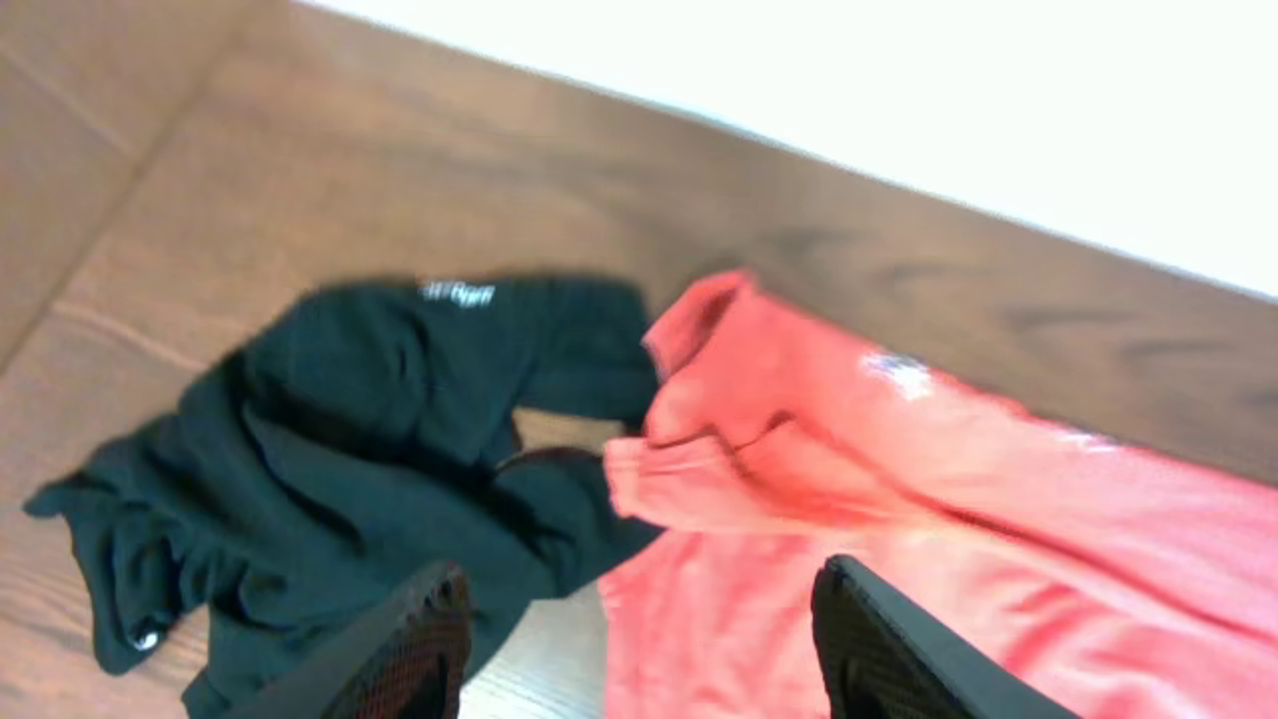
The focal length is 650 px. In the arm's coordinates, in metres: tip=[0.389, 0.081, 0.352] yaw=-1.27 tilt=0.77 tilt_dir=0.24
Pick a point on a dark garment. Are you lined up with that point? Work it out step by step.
Dark garment: at (316, 478)
Going straight down, the gripper lands at: (606, 573)
Offset right in the picture ≈ -0.182 m
Offset up in the picture ≈ 0.054 m
Picture right, in the arm's axes = (cos(yaw), sin(yaw)) = (cos(-1.27), sin(-1.27)) = (0.296, -0.955)
Picture up, in the arm's axes = (-sin(yaw), cos(yaw)) = (0.955, 0.296)
Move = offset right · picture right + offset up · picture up = -0.182 · (0.296, -0.955) + 0.054 · (0.955, 0.296) = (-0.002, 0.190) m
New position = tip + move = (0.389, 0.081) + (-0.002, 0.190) = (0.387, 0.271) m
Length of the move = √((-0.002)² + 0.190²) = 0.190 m
Lined up (within 0.02 m)? 0.190 ≥ 0.02, so no
